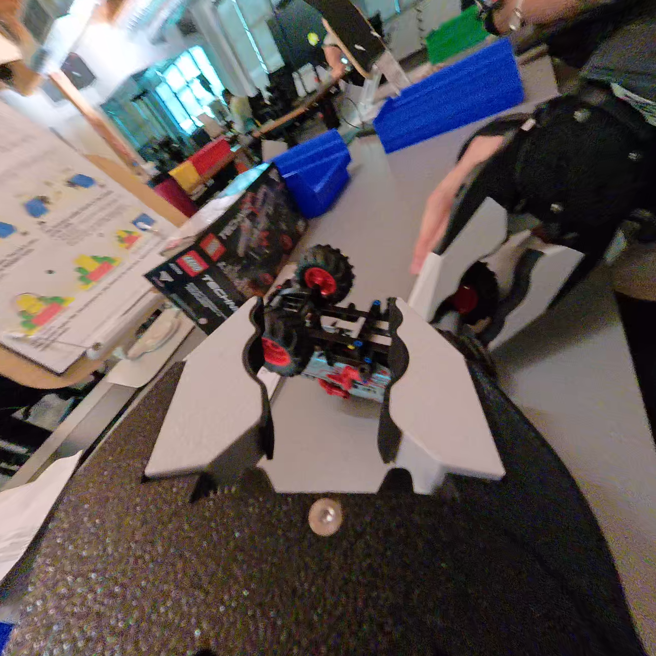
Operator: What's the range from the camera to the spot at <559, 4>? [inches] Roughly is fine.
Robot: 26 inches
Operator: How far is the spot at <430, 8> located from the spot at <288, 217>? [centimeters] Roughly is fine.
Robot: 639 centimeters
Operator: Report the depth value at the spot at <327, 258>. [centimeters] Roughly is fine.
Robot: 23 centimeters
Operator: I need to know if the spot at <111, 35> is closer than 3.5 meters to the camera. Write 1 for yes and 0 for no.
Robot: 0
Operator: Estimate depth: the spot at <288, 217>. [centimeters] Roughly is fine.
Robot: 55 centimeters
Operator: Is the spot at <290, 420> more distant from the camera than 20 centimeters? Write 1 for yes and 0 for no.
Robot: 1
